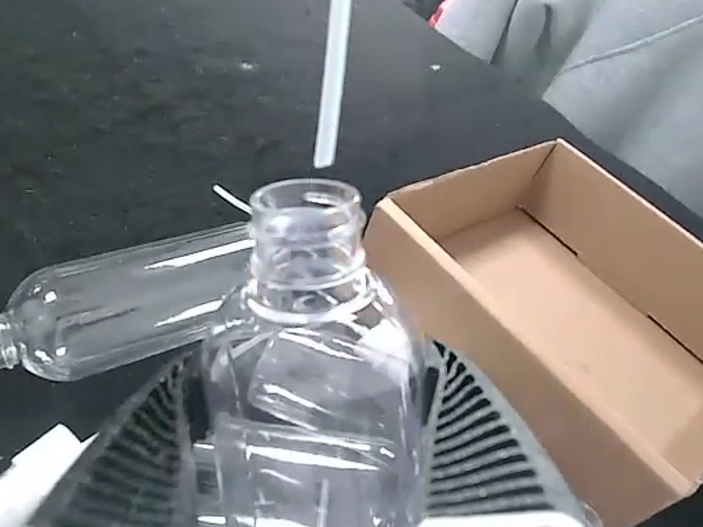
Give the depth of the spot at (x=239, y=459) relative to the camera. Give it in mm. 112
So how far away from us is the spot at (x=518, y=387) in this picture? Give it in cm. 23.7
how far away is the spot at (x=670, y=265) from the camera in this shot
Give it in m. 0.330
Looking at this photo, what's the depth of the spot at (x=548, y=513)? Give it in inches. 3.3
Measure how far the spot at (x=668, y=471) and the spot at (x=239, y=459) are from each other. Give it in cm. 16.0
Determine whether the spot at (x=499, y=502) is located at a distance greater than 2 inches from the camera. Yes.
